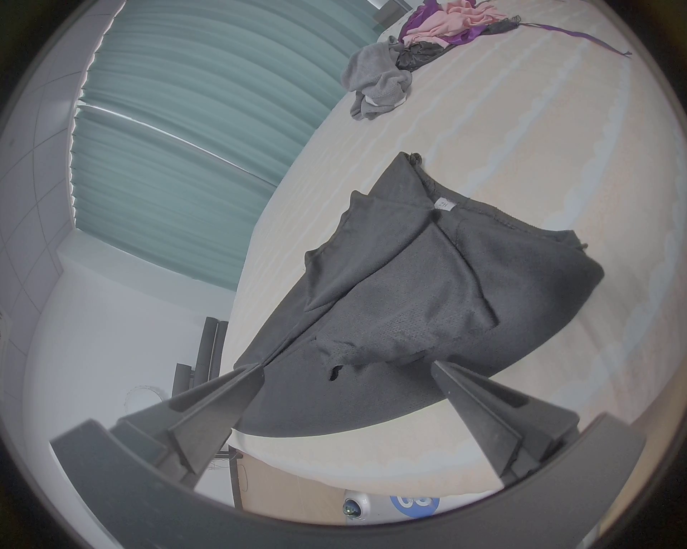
Please identify which of pixel x=243, y=133 and pixel x=508, y=193 is nearest the camera. pixel x=508, y=193
Figure out the depth difference between pixel x=310, y=223 and the closer pixel x=365, y=169
Measure in inches. Roughly is fine. Number only. 4
Please report how much more distance separates the camera from pixel x=483, y=327 than from pixel x=460, y=392. Measure in inches. Roughly is fine. Number only. 1
Tell me the distance from the viewpoint to pixel x=180, y=198. Measure in inches. Roughly is fine. Number only. 54
What distance is there between pixel x=365, y=169 and pixel x=460, y=392? Measure in inches. Roughly is fine. Number only. 12
how far away is pixel x=180, y=198 from pixel x=310, y=223
Measure in inches. Roughly is fine. Number only. 77
